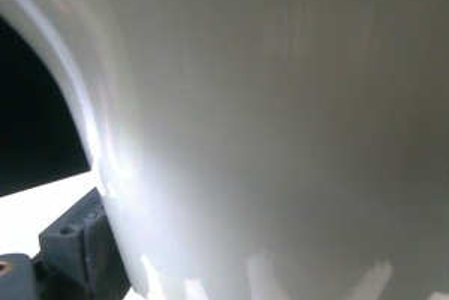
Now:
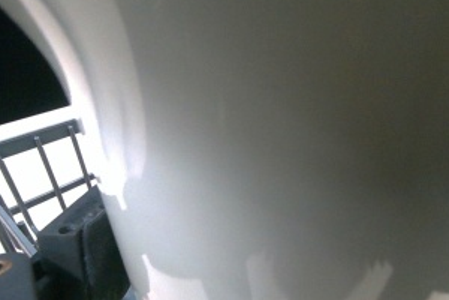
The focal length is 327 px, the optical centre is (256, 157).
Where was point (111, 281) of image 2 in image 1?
on the gripper
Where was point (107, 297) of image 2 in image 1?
on the gripper
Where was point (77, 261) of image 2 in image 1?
on the gripper
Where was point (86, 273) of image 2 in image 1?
on the gripper
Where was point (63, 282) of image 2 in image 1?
on the gripper
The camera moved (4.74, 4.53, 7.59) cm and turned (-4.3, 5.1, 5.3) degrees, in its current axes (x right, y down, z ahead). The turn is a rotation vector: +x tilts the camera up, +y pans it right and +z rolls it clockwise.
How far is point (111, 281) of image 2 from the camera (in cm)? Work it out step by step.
Same point in image 1: it moves with the camera, so can't triangulate
Depth ~ 7.2 cm
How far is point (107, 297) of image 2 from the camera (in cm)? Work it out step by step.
Same point in image 1: it moves with the camera, so can't triangulate
Depth ~ 7.0 cm
